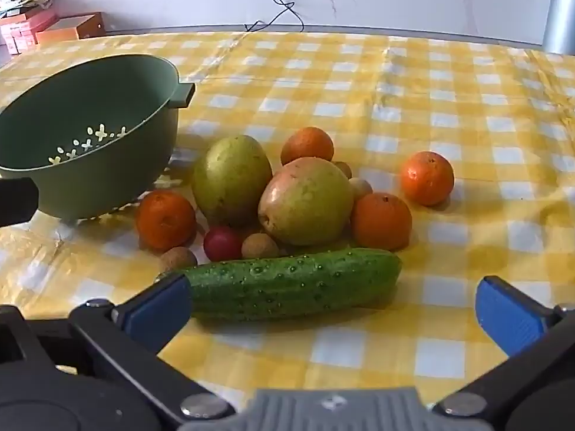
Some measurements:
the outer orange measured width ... 0.046 m
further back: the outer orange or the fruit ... The outer orange
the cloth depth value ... 0.410 m
